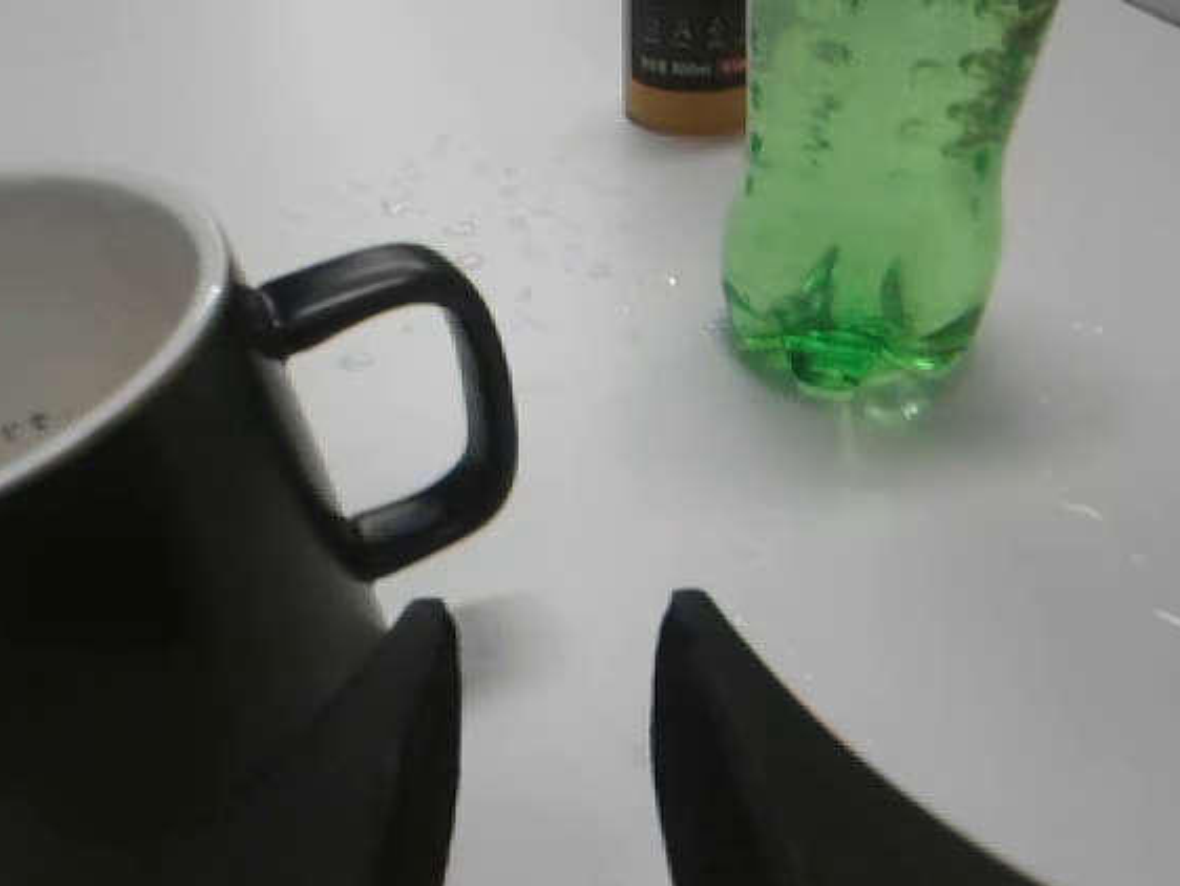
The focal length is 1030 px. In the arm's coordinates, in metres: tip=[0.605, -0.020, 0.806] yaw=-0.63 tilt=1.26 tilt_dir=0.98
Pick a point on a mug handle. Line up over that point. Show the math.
Mug handle: pixel (324, 299)
Where the gripper would land: (594, 857)
Offset right in the image ~ -0.025 m
Offset up in the image ~ 0.038 m
Image right, in the arm's axes = (cos(yaw), sin(yaw)) = (cos(-0.63), sin(-0.63)) = (0.808, -0.589)
Image up, in the arm's axes = (-sin(yaw), cos(yaw)) = (0.589, 0.808)
Move = offset right * image right + offset up * image up = -0.025 * (0.808, -0.589) + 0.038 * (0.589, 0.808) = (0.002, 0.045) m
Target = tip + move = (0.605, -0.020) + (0.002, 0.045) = (0.607, 0.025) m
Length of the move = sqrt(0.002**2 + 0.045**2) = 0.045 m
Lined up already (within 0.02 m)? 0.045 >= 0.02, so no
